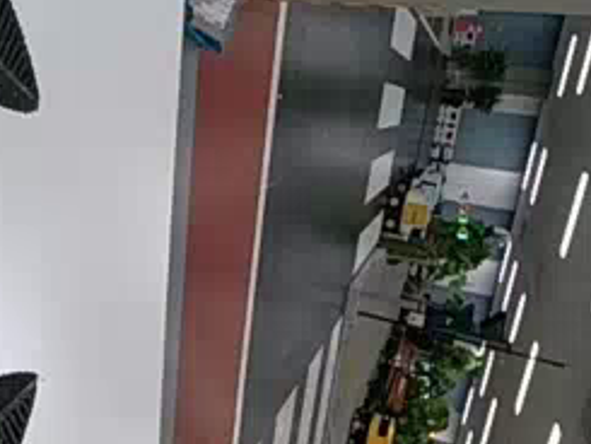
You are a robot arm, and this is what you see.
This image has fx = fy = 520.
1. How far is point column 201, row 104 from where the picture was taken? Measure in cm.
229.6 centimetres.
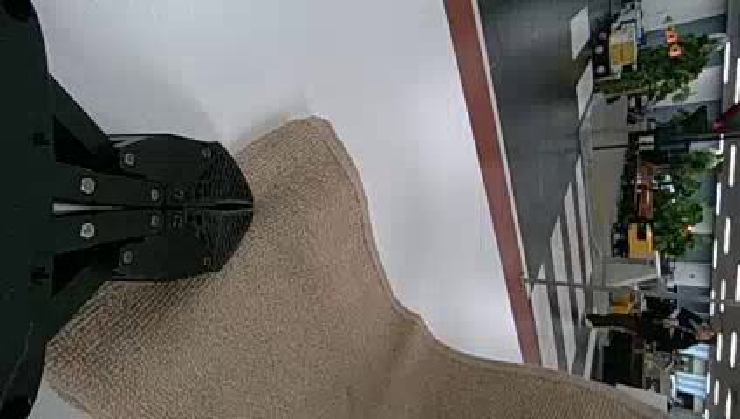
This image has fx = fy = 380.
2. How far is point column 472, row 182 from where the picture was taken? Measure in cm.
40.6 centimetres.
